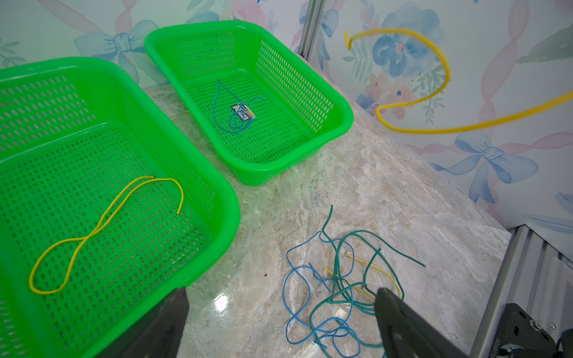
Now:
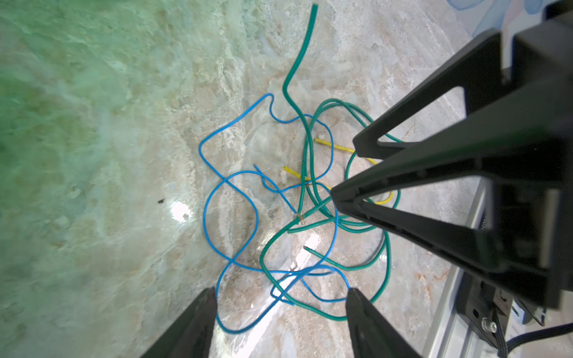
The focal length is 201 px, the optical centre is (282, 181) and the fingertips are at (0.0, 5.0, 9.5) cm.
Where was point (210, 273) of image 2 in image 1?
[282, 320]
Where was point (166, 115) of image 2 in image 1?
[272, 234]
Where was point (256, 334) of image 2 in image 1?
out of view
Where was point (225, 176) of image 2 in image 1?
[295, 267]
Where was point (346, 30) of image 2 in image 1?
[365, 193]
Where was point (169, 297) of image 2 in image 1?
[262, 327]
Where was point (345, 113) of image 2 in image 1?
[364, 240]
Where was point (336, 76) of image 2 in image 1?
[358, 219]
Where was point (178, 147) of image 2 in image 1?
[275, 249]
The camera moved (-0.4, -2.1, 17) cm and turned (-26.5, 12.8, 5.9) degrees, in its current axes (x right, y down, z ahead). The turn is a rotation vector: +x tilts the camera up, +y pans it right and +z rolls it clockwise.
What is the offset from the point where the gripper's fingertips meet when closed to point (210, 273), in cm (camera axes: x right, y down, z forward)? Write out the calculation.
Same point in image 1: (282, 320)
Lens distortion: small, but non-square pixels can throw off triangulation
Depth by eye ≈ 14.0 cm
Right of the camera ≈ -5.0 cm
Down from the camera ≈ 6.0 cm
From the fingertips = (right, down, depth) - fingertips = (-5.0, 6.0, 14.0) - (0.0, 5.0, 9.5) = (-5.0, 1.0, 4.5) cm
Between the fingers? no
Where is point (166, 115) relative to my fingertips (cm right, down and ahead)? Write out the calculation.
Same point in image 1: (272, 234)
Lens distortion: small
With the camera's turn undone = (272, 234) rotated by (26.5, -12.8, -5.9) degrees = (226, 142)
Shift in x = 226 - 166 = 60 px
Pixels from centre = 226 - 282 = -56 px
Depth = (focal length · move right - pixels from centre · move ahead) / shift = (201 · (-0.4) - (-56) · 17) / 60 = (-80.4 - (-952)) / 60 = 871.6 / 60 = 14.5 cm
Right of the camera ≈ -8.4 cm
Down from the camera ≈ -4.5 cm
From the fingertips = (right, down, depth) - fingertips = (-8.4, -4.5, 14.5) - (0.0, 5.0, 9.5) = (-8.4, -9.5, 5.0) cm
Between the fingers? no
